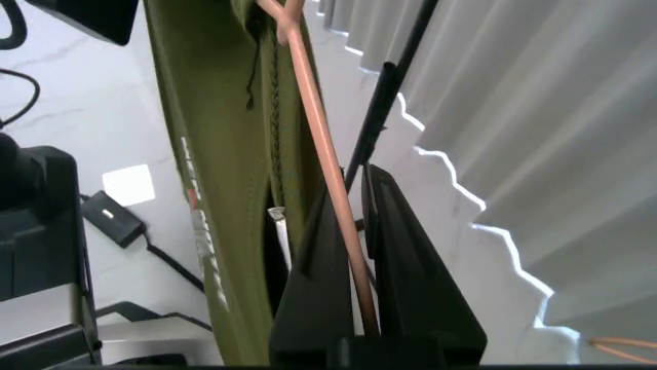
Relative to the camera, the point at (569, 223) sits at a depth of 103.8 cm.
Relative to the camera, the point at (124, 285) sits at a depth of 104.6 cm.
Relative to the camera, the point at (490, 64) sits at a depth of 113.2 cm.
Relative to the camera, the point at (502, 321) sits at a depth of 113.3 cm.
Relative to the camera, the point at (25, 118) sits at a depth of 131.5 cm.
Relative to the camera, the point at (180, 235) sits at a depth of 114.5 cm.
